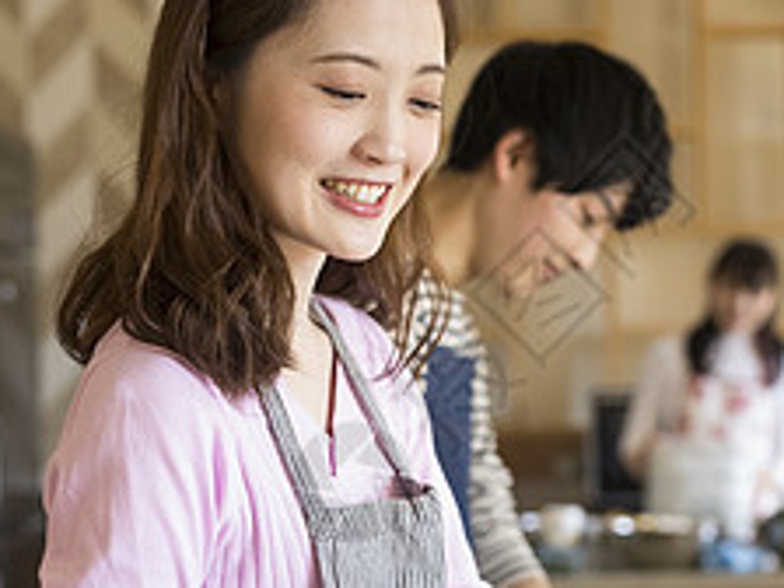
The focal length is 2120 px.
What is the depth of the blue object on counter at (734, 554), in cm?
449.2
